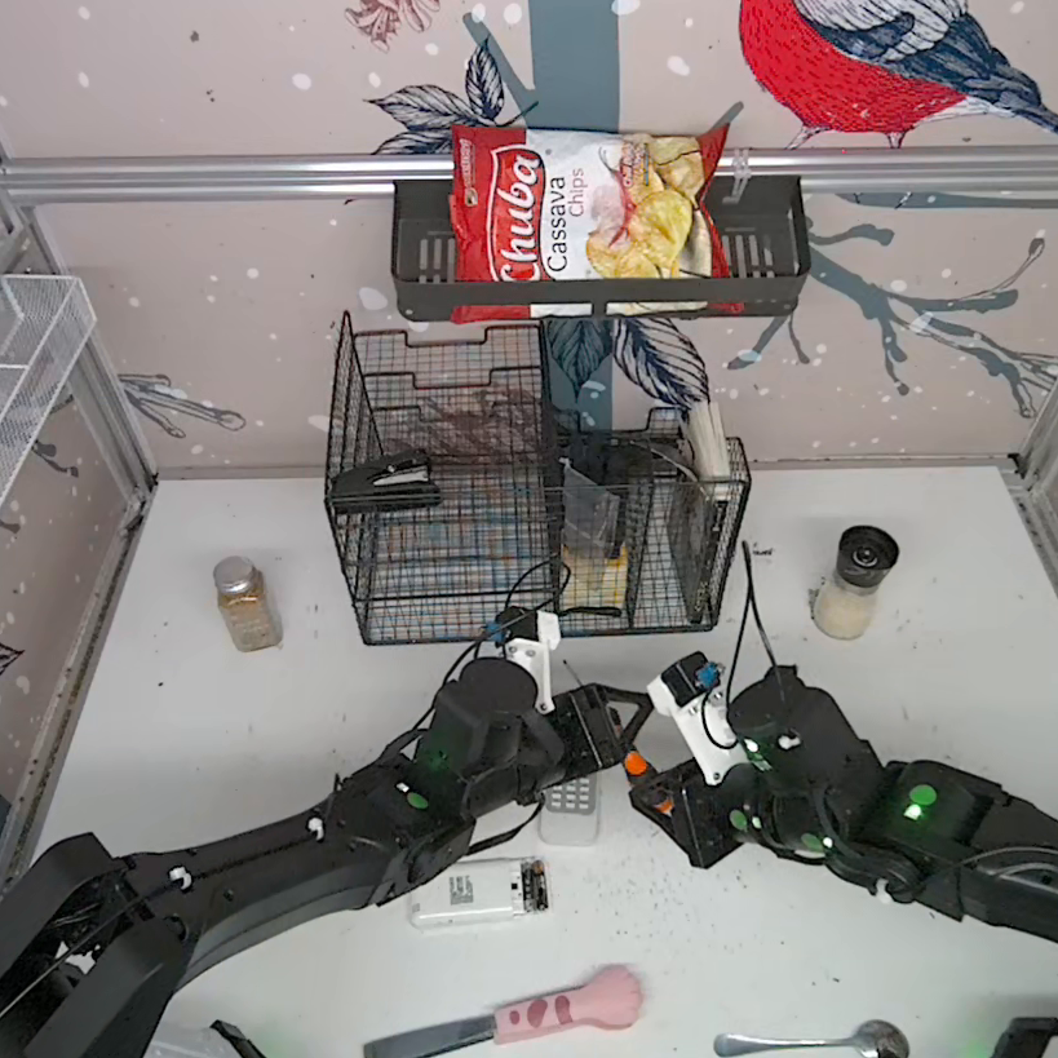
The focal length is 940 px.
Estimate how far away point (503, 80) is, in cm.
90.9
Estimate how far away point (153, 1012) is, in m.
0.438
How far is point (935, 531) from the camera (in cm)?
118.0
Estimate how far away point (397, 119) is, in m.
0.935
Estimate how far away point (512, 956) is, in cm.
85.6
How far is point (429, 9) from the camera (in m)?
0.863
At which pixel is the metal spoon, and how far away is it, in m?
(881, 1041), 0.807 m
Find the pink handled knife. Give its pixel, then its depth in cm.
(605, 996), 80.4 cm
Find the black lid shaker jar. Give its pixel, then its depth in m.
(844, 607), 1.029 m
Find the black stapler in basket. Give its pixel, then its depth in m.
(407, 485), 0.909 m
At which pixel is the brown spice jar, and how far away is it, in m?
(251, 619), 1.018 m
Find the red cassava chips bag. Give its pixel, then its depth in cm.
(529, 206), 87.9 cm
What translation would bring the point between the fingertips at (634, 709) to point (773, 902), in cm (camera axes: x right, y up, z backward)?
13.5, -19.0, -5.9
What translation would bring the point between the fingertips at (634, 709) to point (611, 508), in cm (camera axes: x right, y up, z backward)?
-0.7, 18.3, -17.0
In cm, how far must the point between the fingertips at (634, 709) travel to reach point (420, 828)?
25.7
